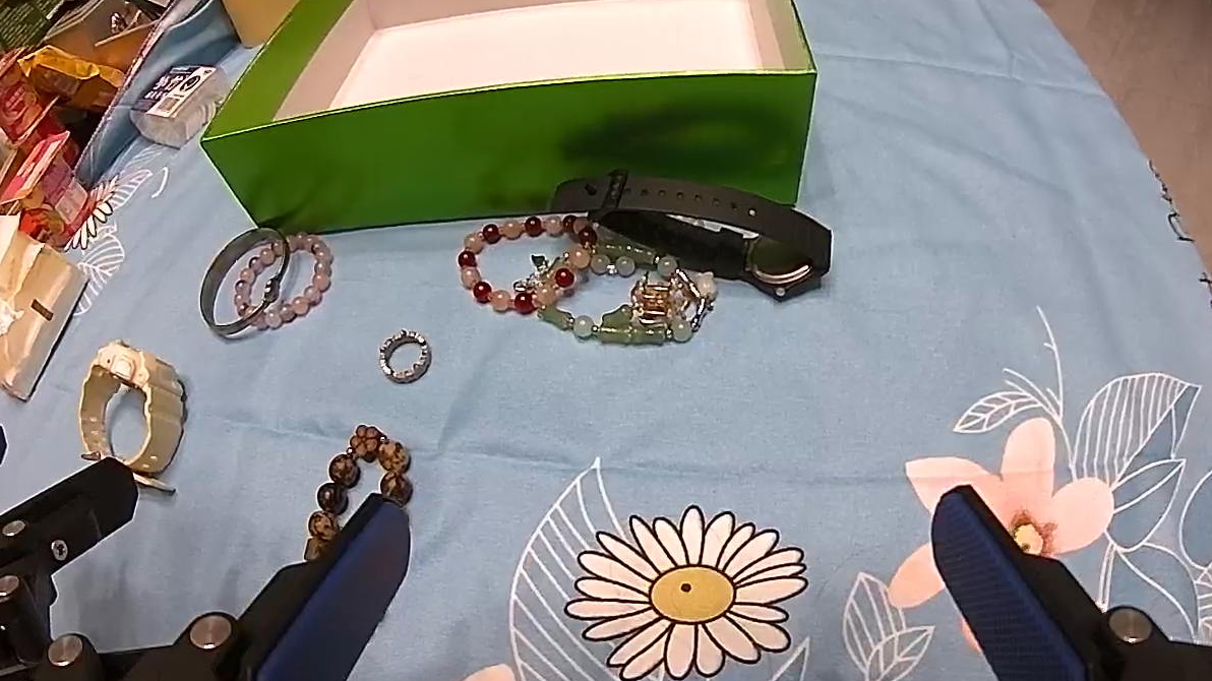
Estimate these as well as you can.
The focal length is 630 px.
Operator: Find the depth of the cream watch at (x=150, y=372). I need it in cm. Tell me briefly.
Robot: Along the camera's viewing axis, the cream watch at (x=150, y=372) is 20.2 cm out.
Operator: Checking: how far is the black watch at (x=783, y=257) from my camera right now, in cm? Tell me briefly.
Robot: In this image, the depth of the black watch at (x=783, y=257) is roughly 24.8 cm.
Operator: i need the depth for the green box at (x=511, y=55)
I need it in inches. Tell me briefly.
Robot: Relative to the camera, the green box at (x=511, y=55) sits at a depth of 13.8 in.
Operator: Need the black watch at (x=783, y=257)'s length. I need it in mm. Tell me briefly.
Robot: The span of the black watch at (x=783, y=257) along its longest direction is 106 mm.
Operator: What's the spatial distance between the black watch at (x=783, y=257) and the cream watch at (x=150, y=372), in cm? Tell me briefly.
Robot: distance from the black watch at (x=783, y=257) to the cream watch at (x=150, y=372) is roughly 28.1 cm
